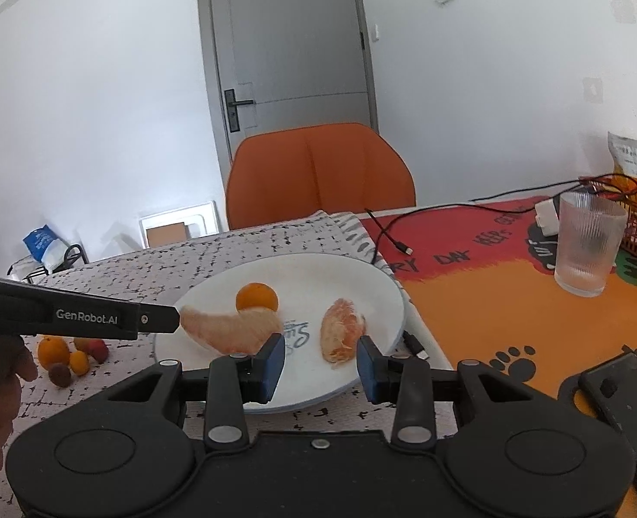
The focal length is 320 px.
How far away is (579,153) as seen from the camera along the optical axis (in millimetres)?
495

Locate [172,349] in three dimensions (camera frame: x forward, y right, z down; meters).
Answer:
(0.234, -0.117, 0.072)

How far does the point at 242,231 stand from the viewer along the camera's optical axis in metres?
0.559

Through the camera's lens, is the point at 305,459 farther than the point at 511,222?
No

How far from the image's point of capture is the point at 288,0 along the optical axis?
1.329 m

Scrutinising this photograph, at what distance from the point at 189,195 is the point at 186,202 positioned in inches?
1.69

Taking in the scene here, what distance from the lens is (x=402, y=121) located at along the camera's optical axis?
1.379m

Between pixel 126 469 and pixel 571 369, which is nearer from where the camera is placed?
pixel 126 469

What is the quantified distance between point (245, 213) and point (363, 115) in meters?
1.244

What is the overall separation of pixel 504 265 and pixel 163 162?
1730mm

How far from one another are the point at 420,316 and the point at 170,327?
8.05 inches

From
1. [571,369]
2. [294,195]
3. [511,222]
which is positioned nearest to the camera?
[571,369]

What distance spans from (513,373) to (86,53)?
2201 millimetres

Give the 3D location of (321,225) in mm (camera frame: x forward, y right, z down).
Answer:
(509, 5, -52)

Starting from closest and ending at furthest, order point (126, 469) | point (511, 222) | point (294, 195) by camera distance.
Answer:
point (126, 469)
point (511, 222)
point (294, 195)

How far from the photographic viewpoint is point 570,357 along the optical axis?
0.202 m

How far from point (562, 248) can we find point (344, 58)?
164.7cm

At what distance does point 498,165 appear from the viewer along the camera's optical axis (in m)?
0.805

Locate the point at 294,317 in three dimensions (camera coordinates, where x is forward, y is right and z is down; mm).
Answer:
(300, -22, 55)

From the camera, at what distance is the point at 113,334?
0.139m

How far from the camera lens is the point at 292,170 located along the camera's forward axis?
2.634 feet

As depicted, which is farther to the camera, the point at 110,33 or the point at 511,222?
the point at 110,33

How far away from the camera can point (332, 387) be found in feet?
0.599
